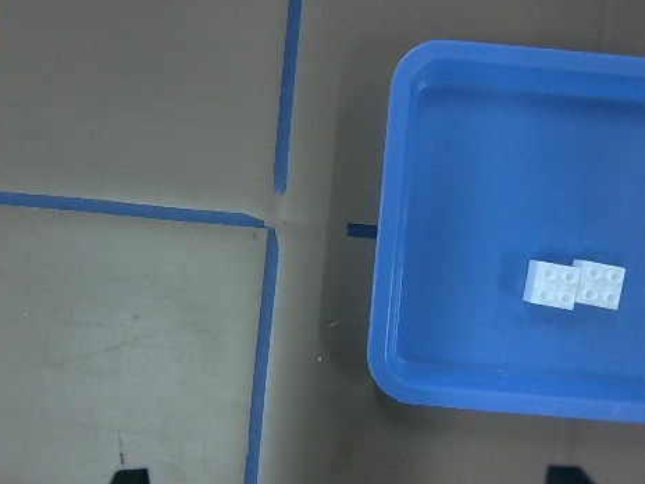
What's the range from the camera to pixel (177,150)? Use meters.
0.498 m
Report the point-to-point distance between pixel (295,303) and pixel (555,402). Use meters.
0.207 m
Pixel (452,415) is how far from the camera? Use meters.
0.509 m
